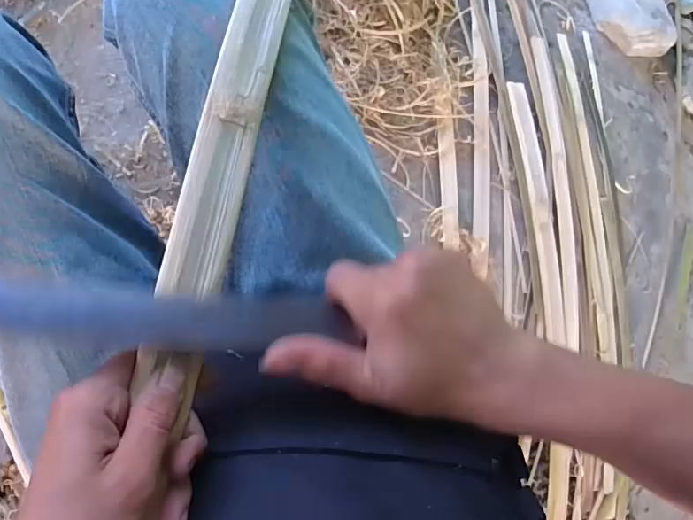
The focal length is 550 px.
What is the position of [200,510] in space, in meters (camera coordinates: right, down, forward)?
(-0.066, 0.122, 0.239)

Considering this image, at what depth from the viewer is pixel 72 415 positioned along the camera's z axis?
8.10 inches

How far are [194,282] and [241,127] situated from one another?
89 mm

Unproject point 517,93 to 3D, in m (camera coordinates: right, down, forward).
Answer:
(0.316, -0.287, 0.907)

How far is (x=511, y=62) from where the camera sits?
963 mm

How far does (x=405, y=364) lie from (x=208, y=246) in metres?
0.12

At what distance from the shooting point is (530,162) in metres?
0.88

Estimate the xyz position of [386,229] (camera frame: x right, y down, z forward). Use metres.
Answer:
(0.027, -0.020, 0.371)

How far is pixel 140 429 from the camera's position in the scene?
0.22 m

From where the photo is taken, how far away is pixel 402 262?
276mm

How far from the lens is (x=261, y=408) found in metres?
0.30

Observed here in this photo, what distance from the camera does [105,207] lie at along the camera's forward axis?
33.6 centimetres

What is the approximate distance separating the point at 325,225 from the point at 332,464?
0.483 ft

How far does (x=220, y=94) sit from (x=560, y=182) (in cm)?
73.4

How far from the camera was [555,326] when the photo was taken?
83.8 cm

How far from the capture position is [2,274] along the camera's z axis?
0.29 meters
